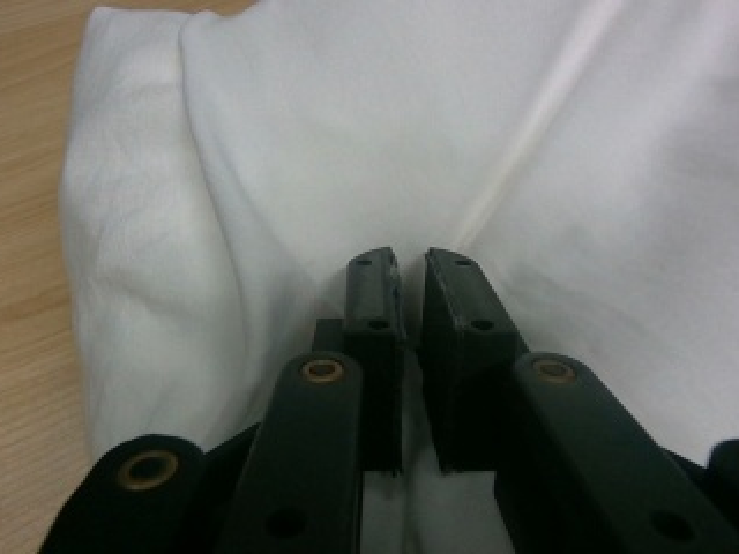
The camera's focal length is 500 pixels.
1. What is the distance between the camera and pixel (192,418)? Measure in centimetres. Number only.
12
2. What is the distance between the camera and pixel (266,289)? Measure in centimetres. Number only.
13
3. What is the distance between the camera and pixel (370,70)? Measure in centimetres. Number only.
16
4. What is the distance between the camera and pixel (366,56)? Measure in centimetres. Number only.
16
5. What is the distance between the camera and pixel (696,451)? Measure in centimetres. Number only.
12
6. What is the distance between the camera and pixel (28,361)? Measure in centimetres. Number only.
15
